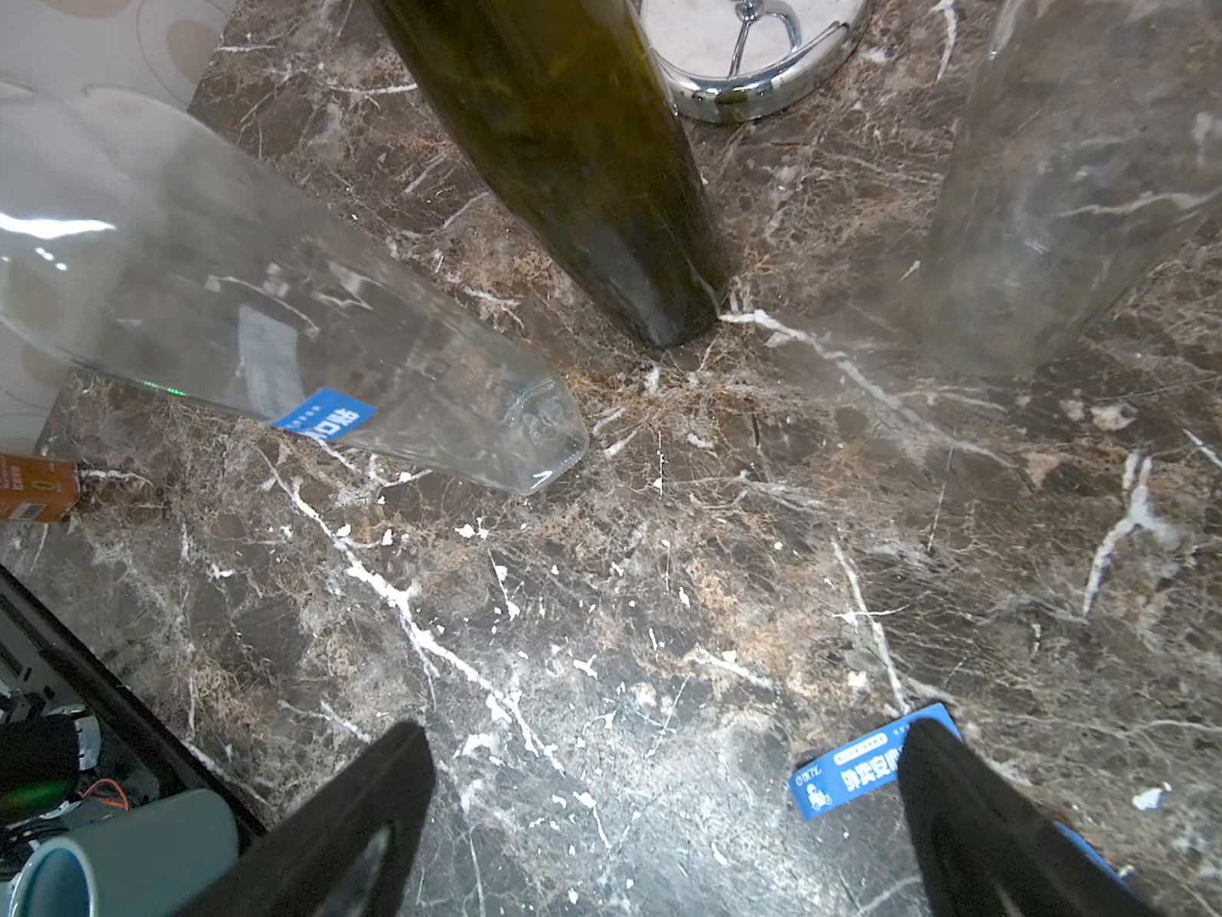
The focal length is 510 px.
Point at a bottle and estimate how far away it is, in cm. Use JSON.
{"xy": [538, 74], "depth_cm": 14.3}
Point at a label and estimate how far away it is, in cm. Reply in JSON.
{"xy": [328, 415], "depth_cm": 17.3}
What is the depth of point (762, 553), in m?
0.267
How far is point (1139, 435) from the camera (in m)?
0.227
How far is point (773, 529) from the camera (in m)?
0.268
